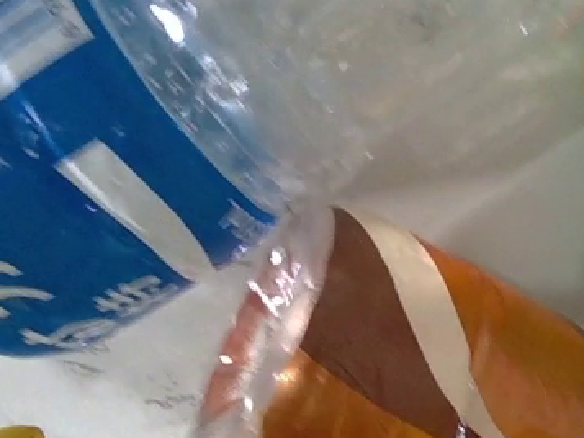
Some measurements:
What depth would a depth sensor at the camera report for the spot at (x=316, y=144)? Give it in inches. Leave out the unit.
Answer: 5.7
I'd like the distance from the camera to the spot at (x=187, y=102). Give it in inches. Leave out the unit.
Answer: 3.6
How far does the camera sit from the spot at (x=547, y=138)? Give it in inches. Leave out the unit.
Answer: 5.5
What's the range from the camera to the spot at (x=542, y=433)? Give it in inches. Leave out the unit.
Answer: 3.8
